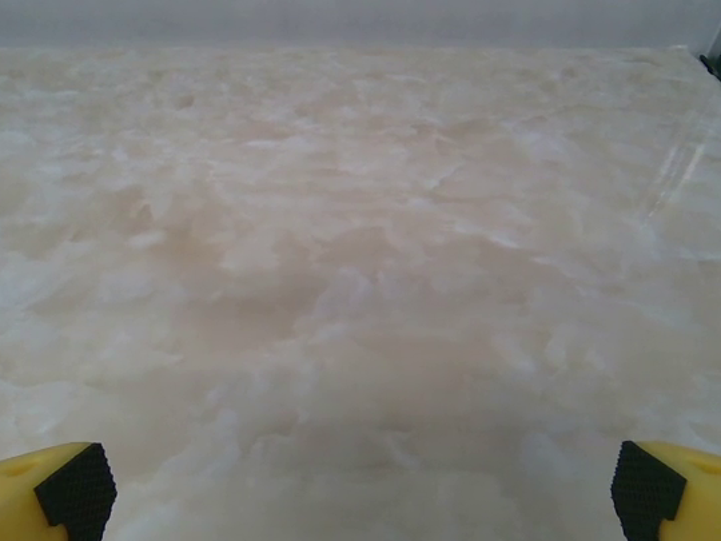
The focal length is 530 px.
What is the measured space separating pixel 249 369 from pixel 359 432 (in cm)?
5.1

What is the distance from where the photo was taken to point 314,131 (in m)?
0.325

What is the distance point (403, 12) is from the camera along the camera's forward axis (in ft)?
1.322

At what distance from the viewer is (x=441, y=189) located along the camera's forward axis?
287 millimetres

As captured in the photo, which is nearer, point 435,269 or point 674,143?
point 435,269

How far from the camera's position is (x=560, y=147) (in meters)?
0.314

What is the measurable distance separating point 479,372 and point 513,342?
2.1 cm

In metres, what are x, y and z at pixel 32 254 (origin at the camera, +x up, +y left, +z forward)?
(0.008, 0.158, 0.252)

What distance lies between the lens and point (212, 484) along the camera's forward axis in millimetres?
178

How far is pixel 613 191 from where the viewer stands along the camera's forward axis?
11.27 inches

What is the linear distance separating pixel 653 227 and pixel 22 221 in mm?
324

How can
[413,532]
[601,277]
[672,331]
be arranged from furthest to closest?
[601,277], [672,331], [413,532]

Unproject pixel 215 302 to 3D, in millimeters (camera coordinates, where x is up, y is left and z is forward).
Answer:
(-14, 64, 232)

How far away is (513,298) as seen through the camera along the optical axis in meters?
0.234

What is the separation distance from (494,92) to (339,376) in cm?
24.5

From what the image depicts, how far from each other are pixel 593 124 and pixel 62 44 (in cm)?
39.8

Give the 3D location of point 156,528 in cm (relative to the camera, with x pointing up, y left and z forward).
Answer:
(-8.3, 6.6, 16.8)

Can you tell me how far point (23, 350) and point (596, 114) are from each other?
0.346m

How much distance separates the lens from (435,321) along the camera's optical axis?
22.6 centimetres

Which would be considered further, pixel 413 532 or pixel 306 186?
pixel 306 186

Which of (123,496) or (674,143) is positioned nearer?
(123,496)

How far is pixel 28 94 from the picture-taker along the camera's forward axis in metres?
0.356

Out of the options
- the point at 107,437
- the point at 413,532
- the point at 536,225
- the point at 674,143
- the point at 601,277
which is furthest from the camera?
the point at 674,143
